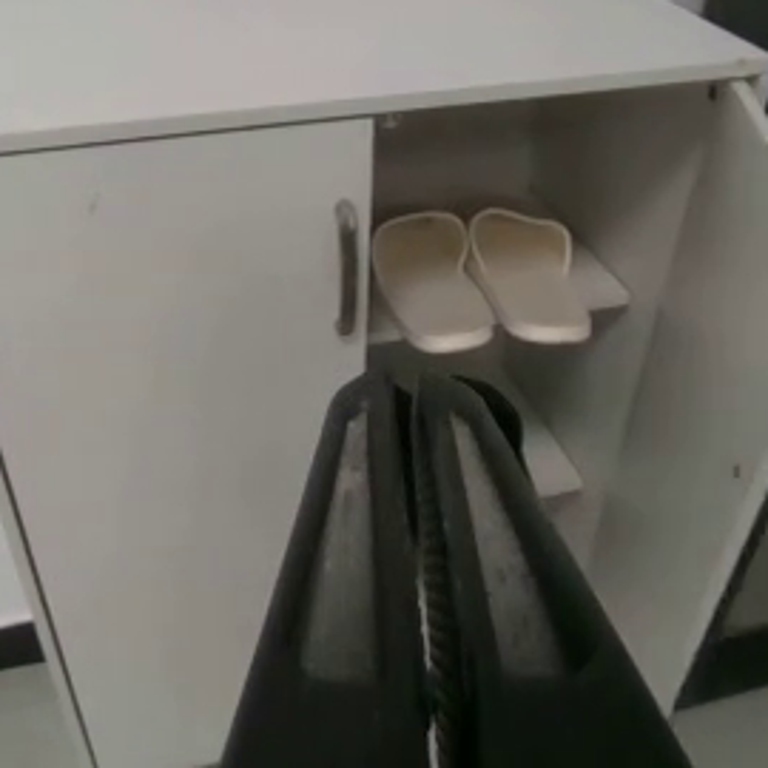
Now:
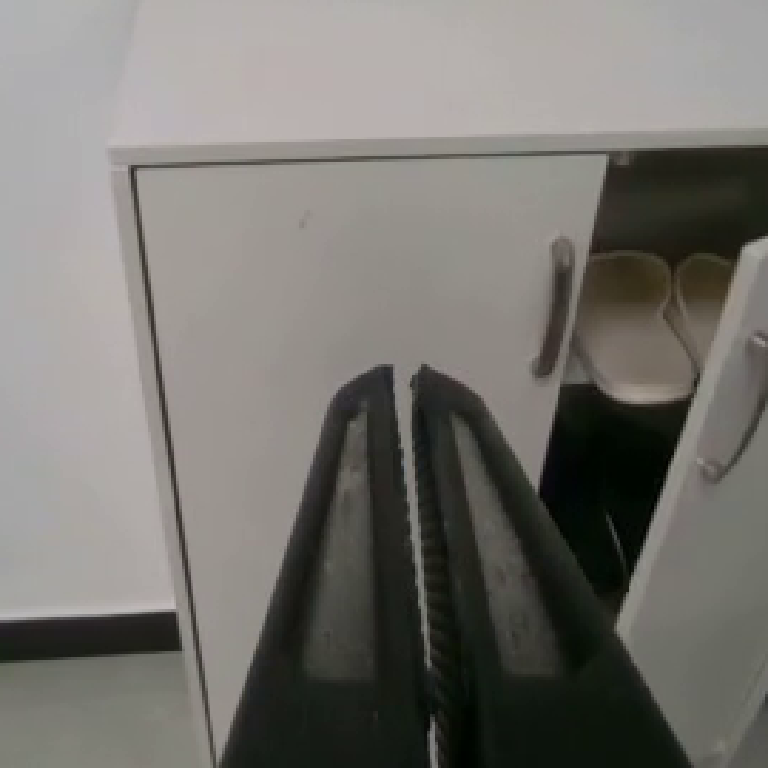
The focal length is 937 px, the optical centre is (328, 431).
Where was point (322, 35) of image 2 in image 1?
[100, 28]
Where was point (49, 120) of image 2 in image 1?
out of view
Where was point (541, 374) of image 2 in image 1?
[345, 333]
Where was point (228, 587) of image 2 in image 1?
[76, 575]
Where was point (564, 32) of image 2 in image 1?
[332, 11]
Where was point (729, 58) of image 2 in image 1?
[482, 25]
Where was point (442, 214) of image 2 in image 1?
[226, 188]
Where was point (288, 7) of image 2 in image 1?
[67, 3]
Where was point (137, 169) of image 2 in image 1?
out of view
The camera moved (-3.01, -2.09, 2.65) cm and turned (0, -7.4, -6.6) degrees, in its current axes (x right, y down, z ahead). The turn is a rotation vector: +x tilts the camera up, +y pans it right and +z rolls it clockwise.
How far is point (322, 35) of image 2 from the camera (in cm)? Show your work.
Same point in image 1: (100, 28)
Lens distortion: small
With the camera's turn undone = (100, 28) rotated by (0, 7.4, 6.6) degrees = (271, 20)
Shift in x = 271 - 322 = -51 px
Pixels from centre = 271 - 328 = -57 px
Depth = (focal length · move right - pixels from centre · move ahead) / shift = (937 · (-3.01) - (-57) · 2.65) / (-51) = (-2820.37 - (-151.05)) / (-51) = -2669.32 / (-51) = 52.3 cm
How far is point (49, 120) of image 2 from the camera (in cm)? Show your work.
Same point in image 1: out of view, so can't triangulate
Estimated depth ≈ 65.0 cm
